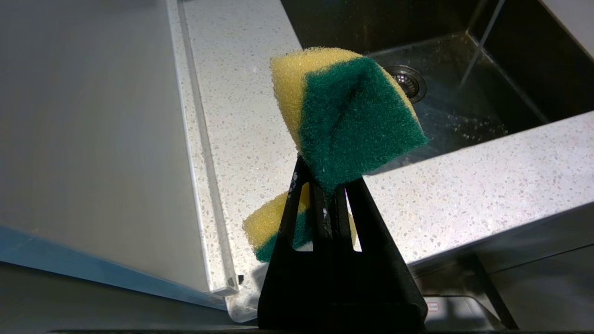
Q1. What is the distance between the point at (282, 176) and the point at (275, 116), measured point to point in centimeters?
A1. 8.5

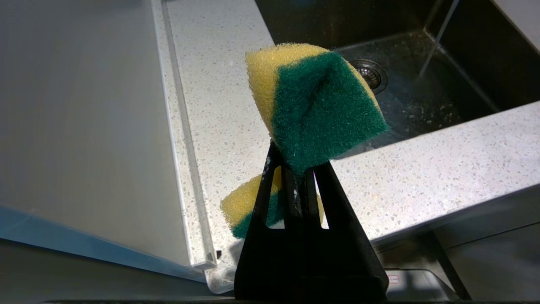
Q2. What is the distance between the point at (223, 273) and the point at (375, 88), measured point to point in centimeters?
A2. 57.7

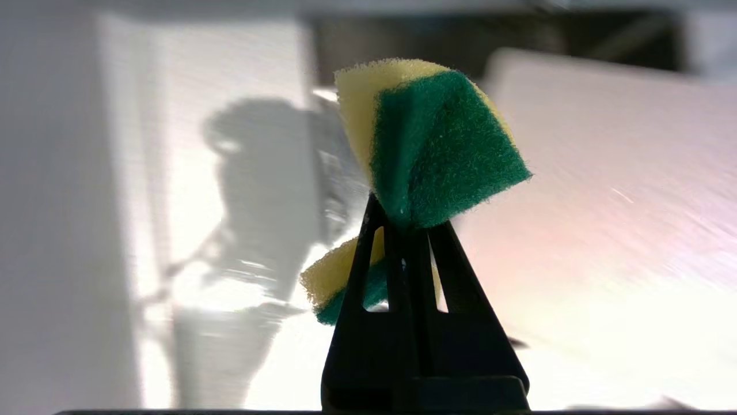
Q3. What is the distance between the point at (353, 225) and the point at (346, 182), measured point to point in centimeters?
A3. 4.9

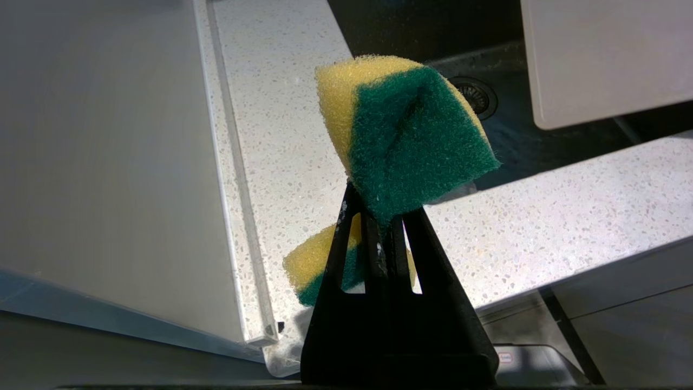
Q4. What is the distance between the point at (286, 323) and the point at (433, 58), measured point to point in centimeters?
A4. 61.9

